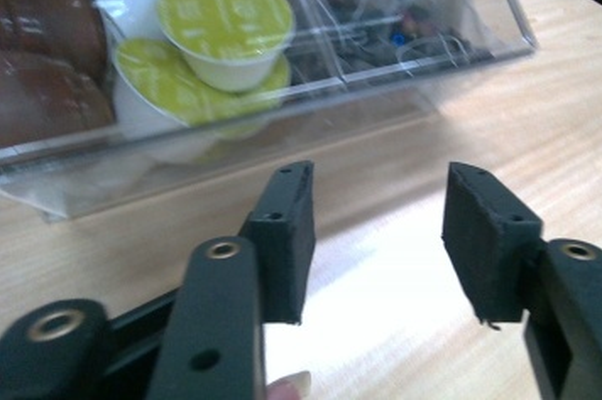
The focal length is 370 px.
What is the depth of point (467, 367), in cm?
17.2
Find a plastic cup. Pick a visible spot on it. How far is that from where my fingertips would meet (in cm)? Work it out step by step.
Where the fingertips would meet: at (390, 218), depth ≈ 11.2 cm
Plastic cup: at (230, 31), depth ≈ 14.3 cm
Ahead = object depth - fingertip depth = 14.3 - 11.2 = 3.1 cm
Right of the fingertips ≈ -6.0 cm
Down from the fingertips ≈ -7.2 cm
Straight-line distance = √(ahead² + right² + down²) = √(3.1² + (-6.0)² + (-7.2)²) = 9.9 cm
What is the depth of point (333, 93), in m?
0.165
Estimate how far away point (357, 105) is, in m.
0.206
